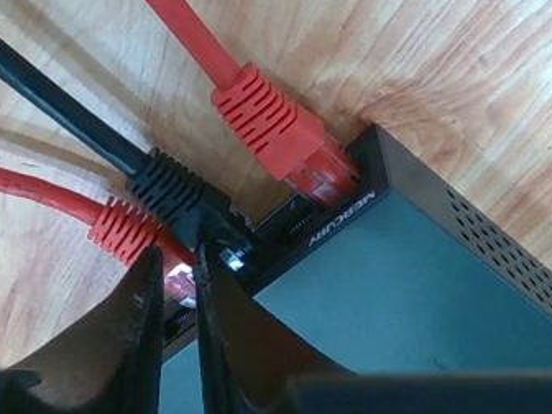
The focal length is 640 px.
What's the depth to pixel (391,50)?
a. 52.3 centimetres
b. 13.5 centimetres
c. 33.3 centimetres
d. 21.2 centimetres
b.
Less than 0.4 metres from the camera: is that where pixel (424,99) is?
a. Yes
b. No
a.
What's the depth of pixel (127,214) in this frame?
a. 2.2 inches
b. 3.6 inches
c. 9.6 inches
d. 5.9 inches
d.
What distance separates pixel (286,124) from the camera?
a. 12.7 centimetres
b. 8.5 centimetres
a.
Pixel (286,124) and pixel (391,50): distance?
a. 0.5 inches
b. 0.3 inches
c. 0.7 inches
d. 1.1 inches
d.
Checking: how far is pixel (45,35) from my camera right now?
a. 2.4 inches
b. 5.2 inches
b.
